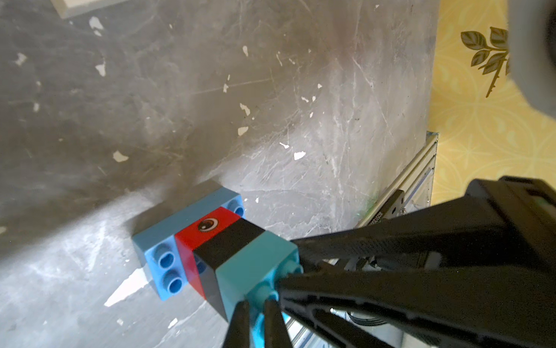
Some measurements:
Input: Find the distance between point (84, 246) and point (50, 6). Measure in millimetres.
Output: Around 96 millimetres, point to point.
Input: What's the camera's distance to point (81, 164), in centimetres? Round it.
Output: 10 centimetres, roughly.
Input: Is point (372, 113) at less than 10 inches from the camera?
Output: No
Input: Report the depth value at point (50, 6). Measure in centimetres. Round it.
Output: 9 centimetres or so.
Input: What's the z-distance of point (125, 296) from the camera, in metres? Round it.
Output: It's roughly 0.13 metres from the lens.
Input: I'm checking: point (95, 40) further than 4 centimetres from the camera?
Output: Yes
